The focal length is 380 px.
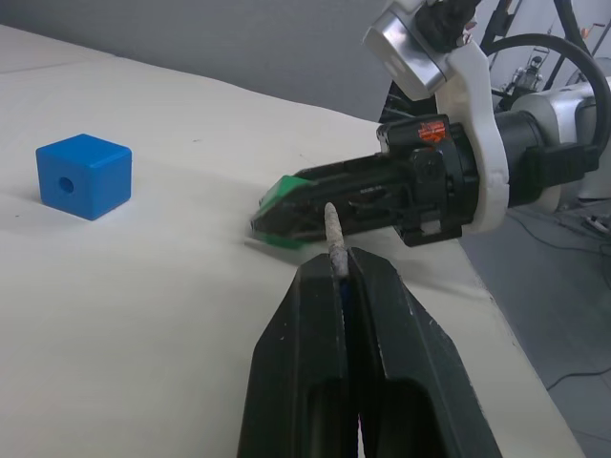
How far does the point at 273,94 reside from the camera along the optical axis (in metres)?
0.562

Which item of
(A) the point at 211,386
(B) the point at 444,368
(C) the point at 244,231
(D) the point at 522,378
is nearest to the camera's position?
(B) the point at 444,368

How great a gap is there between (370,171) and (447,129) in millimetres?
37

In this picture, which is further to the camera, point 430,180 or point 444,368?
point 430,180

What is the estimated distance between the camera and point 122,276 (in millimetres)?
151

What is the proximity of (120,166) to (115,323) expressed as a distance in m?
0.086

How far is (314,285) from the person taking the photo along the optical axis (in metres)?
0.074

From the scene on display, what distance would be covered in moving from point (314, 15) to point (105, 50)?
32.4 cm

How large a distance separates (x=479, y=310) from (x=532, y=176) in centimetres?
7.0

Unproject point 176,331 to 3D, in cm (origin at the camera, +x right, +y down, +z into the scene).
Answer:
(-4.6, 3.7, 13.3)

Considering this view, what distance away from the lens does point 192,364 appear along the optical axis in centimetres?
12.2

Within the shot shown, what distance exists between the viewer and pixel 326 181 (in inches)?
6.75

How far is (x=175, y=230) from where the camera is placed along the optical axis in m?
0.186

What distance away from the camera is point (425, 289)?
0.194 meters

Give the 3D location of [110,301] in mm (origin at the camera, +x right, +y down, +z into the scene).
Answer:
(-72, 27, 137)

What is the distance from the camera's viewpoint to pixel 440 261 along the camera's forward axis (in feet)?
0.735

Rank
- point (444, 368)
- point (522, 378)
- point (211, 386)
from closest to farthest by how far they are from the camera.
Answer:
point (444, 368)
point (211, 386)
point (522, 378)

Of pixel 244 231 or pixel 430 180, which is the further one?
pixel 244 231

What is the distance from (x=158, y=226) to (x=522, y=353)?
0.592ft

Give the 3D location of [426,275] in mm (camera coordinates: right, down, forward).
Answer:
(67, 26, 207)

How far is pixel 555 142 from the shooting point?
6.50 inches

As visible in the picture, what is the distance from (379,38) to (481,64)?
44 millimetres
